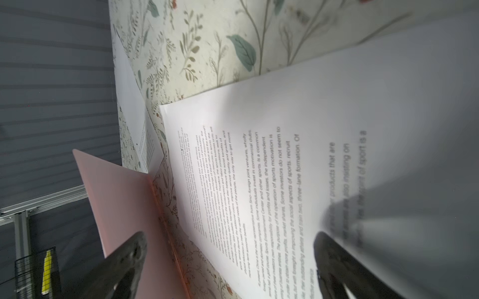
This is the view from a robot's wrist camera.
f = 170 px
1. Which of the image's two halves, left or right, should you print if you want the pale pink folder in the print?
left
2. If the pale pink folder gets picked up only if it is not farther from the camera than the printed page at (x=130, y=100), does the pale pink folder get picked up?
yes
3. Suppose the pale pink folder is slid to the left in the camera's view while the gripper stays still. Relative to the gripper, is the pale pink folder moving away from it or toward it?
away from it
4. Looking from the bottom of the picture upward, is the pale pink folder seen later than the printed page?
no
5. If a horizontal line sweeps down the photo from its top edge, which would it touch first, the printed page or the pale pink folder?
the printed page
